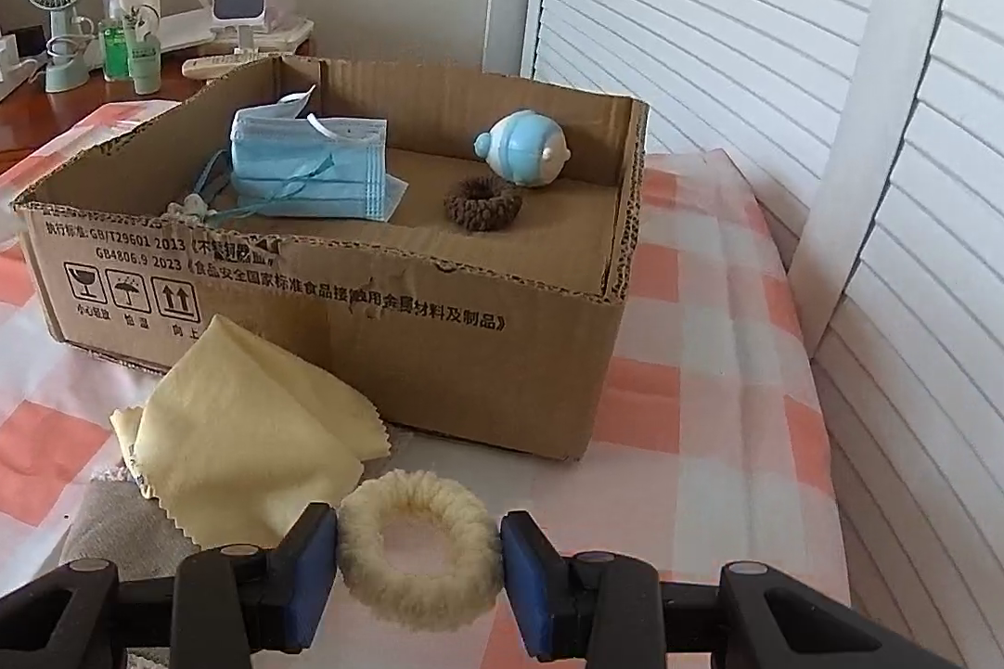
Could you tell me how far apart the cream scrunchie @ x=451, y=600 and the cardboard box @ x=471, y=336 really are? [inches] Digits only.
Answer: 4.7
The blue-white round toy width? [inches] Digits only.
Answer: 1.9
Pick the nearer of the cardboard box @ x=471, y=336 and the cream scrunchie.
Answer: cream scrunchie
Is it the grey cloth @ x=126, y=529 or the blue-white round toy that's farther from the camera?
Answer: blue-white round toy
